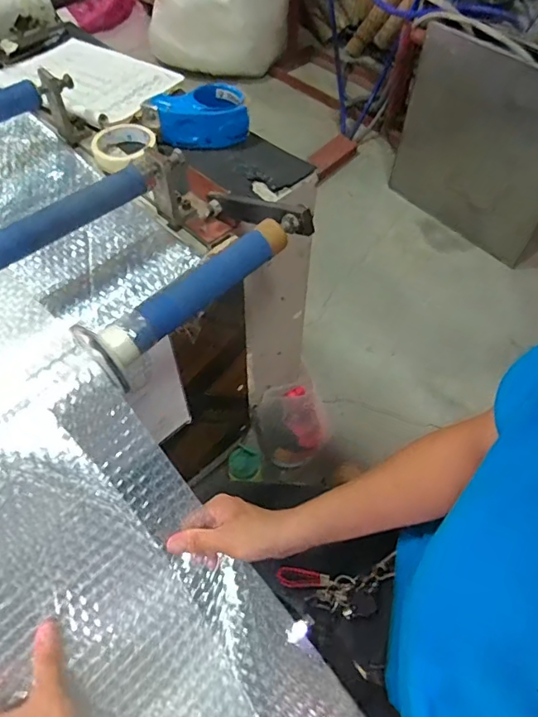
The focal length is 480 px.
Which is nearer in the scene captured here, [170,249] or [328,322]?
[170,249]

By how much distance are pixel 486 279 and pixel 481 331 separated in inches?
7.01

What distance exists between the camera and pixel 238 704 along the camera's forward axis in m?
0.431

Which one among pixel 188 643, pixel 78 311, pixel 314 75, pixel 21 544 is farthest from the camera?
pixel 314 75

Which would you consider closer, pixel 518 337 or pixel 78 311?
pixel 78 311

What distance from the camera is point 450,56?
4.712 feet

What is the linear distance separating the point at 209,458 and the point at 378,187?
53.89 inches

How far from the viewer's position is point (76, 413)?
41.4cm

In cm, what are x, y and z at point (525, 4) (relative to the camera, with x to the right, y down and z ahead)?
(74.8, -103.0, 140.7)

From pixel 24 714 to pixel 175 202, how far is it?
0.546 metres

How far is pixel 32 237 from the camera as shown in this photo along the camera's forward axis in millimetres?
526

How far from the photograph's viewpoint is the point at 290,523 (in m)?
0.459

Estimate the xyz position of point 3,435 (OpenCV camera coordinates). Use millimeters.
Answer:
(-214, 62, 390)

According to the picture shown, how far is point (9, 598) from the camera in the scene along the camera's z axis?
15.42 inches

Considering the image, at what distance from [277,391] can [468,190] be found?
1420 millimetres

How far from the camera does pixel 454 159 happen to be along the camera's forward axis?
1.866m

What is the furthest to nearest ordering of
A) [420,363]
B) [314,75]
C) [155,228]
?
[314,75] → [420,363] → [155,228]

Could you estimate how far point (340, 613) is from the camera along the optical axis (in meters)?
0.503

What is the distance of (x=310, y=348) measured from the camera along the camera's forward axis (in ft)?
4.706

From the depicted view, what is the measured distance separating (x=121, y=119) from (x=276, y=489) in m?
0.932

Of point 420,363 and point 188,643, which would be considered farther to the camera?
point 420,363

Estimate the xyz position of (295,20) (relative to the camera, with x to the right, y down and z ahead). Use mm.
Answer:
(126, -1635, 2338)

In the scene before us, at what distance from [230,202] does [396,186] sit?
1.615 m
